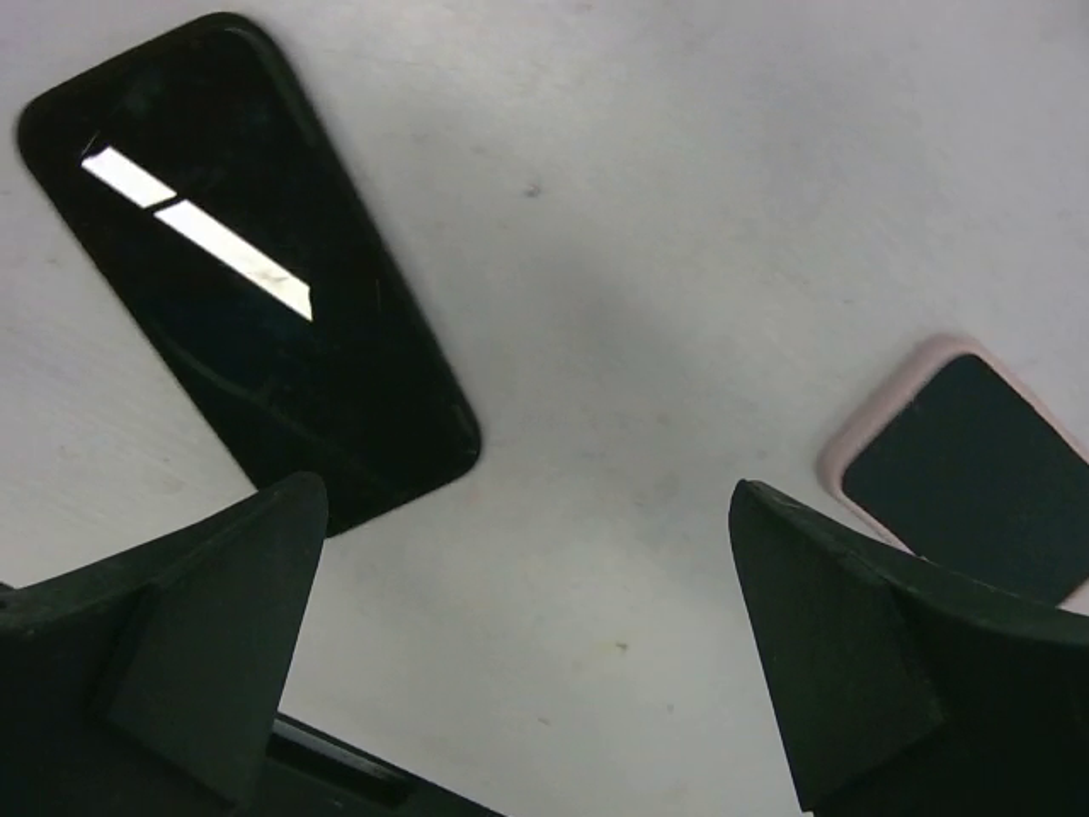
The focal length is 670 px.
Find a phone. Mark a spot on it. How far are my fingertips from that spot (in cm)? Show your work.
Where the fingertips would meet: pixel (527, 490), depth: about 14.9 cm
Phone: pixel (182, 157), depth: about 18.2 cm
Forward = object depth - fingertip depth = 18.2 - 14.9 = 3.3 cm
Right of the fingertips: about -9.6 cm
Down from the fingertips: about -8.7 cm
Straight-line distance = sqrt(forward^2 + right^2 + down^2) = sqrt(3.3^2 + (-9.6)^2 + (-8.7)^2) = 13.4 cm
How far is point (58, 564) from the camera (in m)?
0.232
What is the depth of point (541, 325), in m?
0.224
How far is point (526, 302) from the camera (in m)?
0.220
